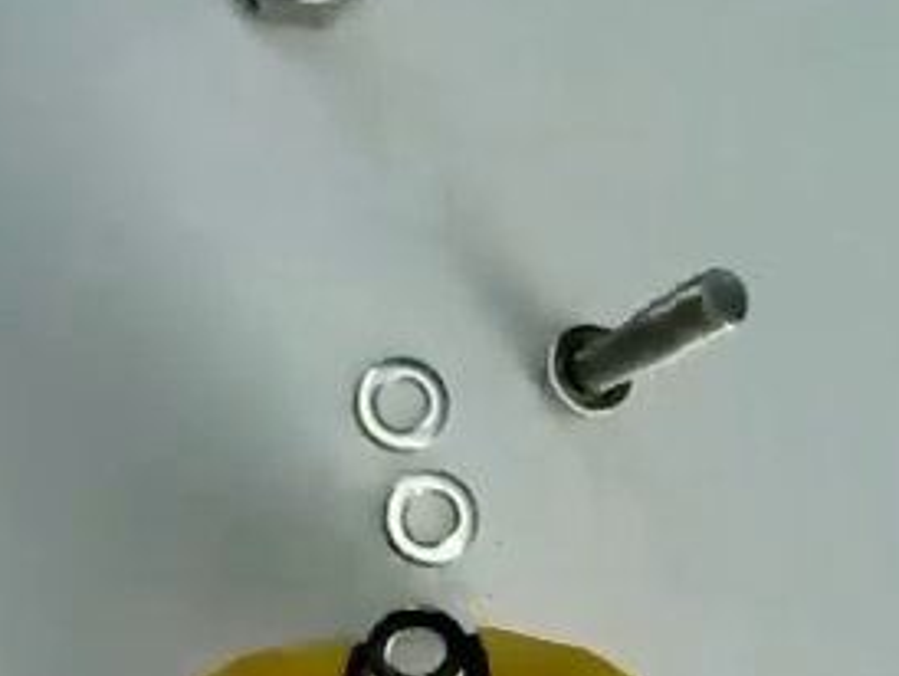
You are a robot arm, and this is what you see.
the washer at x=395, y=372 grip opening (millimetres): 19
